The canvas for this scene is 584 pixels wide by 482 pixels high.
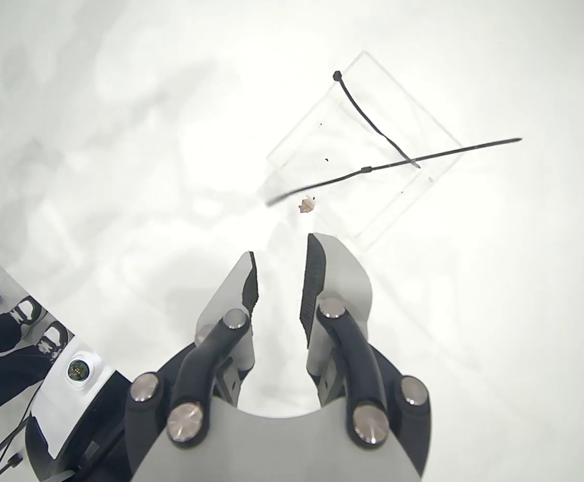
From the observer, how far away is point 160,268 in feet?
0.720

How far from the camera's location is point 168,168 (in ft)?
0.689

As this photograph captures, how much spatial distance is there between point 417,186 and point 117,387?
2.113 feet

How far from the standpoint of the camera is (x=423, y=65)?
0.193m

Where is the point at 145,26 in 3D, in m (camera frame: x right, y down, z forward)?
(-0.125, -0.181, 0.197)

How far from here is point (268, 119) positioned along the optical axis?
20.3 centimetres

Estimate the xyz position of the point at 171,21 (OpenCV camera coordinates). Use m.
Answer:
(-0.101, -0.184, 0.196)

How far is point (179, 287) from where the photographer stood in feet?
0.724

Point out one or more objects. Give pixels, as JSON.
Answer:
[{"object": "clear plate", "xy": [414, 118]}]

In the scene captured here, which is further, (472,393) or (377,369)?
(472,393)

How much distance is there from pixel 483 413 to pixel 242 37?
384mm

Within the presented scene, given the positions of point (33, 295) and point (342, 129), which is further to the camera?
point (33, 295)

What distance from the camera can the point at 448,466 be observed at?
0.724 ft

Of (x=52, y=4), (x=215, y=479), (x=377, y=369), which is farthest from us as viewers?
(x=52, y=4)

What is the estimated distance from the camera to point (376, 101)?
19.7cm

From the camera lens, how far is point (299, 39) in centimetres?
19.5

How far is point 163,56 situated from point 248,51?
72mm

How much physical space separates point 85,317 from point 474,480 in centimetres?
40.2
